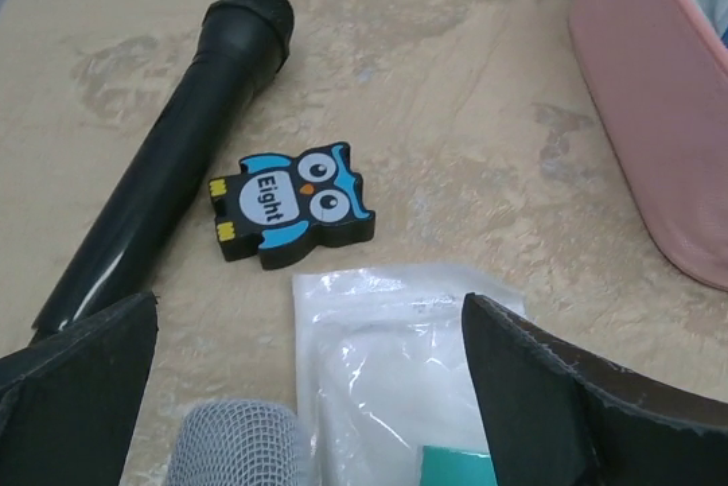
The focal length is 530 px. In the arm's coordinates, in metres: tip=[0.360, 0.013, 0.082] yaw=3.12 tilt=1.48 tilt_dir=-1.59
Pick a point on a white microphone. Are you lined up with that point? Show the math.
White microphone: at (238, 482)
Going straight down, the gripper lands at: (319, 378)
Error right in the picture ≈ -0.020 m
Error up in the picture ≈ -0.039 m
Picture right, in the arm's axes = (cos(yaw), sin(yaw)) = (cos(3.12), sin(3.12)) = (-1.000, 0.022)
Picture up, in the arm's axes = (-sin(yaw), cos(yaw)) = (-0.022, -1.000)
Move = error right × picture right + error up × picture up = -0.020 × (-1.000, 0.022) + (-0.039) × (-0.022, -1.000) = (0.021, 0.039) m
Goal = tip + move = (0.360, 0.013) + (0.021, 0.039) = (0.381, 0.052) m
Length of the move = √(0.021² + 0.039²) = 0.044 m
Lined up (within 0.02 m)? 0.044 ≥ 0.02, so no
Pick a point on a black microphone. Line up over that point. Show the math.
Black microphone: at (248, 26)
Going straight down, the gripper lands at: (319, 378)
Error right in the picture ≈ -0.037 m
Error up in the picture ≈ 0.175 m
Picture right, in the arm's axes = (cos(yaw), sin(yaw)) = (cos(3.12), sin(3.12)) = (-1.000, 0.022)
Picture up, in the arm's axes = (-sin(yaw), cos(yaw)) = (-0.022, -1.000)
Move = error right × picture right + error up × picture up = -0.037 × (-1.000, 0.022) + 0.175 × (-0.022, -1.000) = (0.033, -0.176) m
Goal = tip + move = (0.360, 0.013) + (0.033, -0.176) = (0.393, -0.163) m
Length of the move = √(0.033² + (-0.176)²) = 0.179 m
Lined up before moving (within 0.02 m)? 0.179 ≥ 0.02, so no
